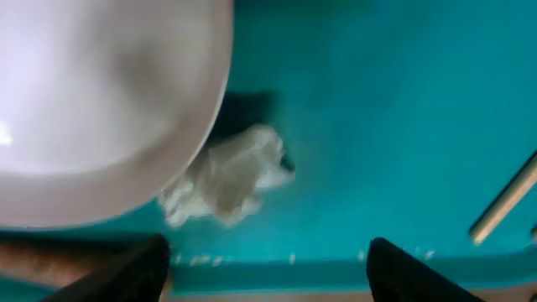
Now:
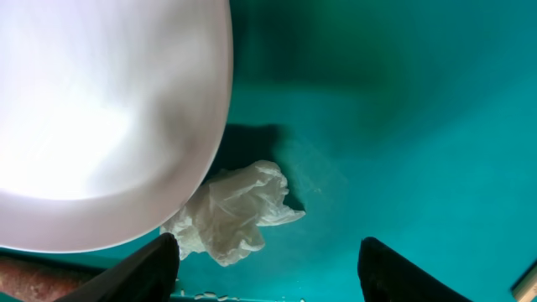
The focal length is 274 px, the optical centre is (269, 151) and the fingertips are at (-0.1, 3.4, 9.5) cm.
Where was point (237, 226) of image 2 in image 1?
[238, 187]
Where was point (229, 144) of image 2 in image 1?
[225, 111]
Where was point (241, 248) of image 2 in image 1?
[243, 207]
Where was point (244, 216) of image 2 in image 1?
[244, 177]
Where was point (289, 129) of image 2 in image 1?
[282, 96]
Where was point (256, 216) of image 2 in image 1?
[255, 177]
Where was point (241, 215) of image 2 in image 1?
[241, 176]
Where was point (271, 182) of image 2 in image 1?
[268, 144]
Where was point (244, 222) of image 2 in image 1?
[244, 183]
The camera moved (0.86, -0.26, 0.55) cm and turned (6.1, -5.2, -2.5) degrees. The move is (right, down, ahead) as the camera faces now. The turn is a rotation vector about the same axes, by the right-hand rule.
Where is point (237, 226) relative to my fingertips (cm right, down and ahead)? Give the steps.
In image 1: (238, 187)
Lens distortion: small
Without the rotation = (238, 187) rotated by (-6.1, 5.2, 2.5) degrees = (260, 216)
Shift in x = 260 - 237 = 23 px
Pixels from centre = 260 - 269 = -9 px
Depth = (focal length × move right - pixels from centre × move ahead) / shift = (274 × 0.86 - (-9) × 0.55) / 23 = (235.64 - (-4.95)) / 23 = 240.59 / 23 = 10.5 cm
Right of the camera = (x - centre x) × depth / focal length = (237 - 269) × 10.5 / 274 = -1.2 cm
Down from the camera = (y - centre y) × depth / focal length = (226 - 151) × 10.5 / 274 = 2.9 cm
Offset = (right, down, depth) - fingertips = (-1.2, 2.9, 10.5) - (-0.1, 3.4, 9.5) = (-1.1, -0.5, 1.0) cm
Between the fingers? maybe
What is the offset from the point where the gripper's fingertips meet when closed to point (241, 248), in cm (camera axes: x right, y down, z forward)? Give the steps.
In image 1: (243, 207)
Lens distortion: small
Without the rotation = (243, 207) rotated by (-6.1, 5.2, 2.5) degrees = (264, 237)
Shift in x = 264 - 241 = 23 px
Pixels from centre = 264 - 269 = -5 px
Depth = (focal length × move right - pixels from centre × move ahead) / shift = (274 × 0.86 - (-5) × 0.55) / 23 = (235.64 - (-2.75)) / 23 = 238.39 / 23 = 10.4 cm
Right of the camera = (x - centre x) × depth / focal length = (241 - 269) × 10.4 / 274 = -1.1 cm
Down from the camera = (y - centre y) × depth / focal length = (248 - 151) × 10.4 / 274 = 3.7 cm
Offset = (right, down, depth) - fingertips = (-1.1, 3.7, 10.4) - (-0.1, 3.4, 9.5) = (-1.0, 0.3, 0.9) cm
Between the fingers? maybe
